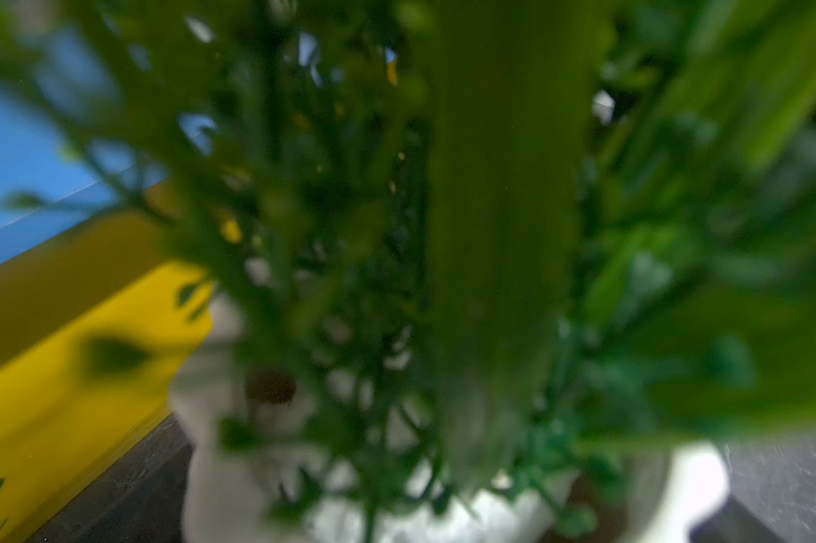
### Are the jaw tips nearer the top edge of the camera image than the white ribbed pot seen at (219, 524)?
yes

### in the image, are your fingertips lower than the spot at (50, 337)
yes

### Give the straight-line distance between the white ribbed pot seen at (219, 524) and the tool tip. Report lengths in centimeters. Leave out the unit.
4.8

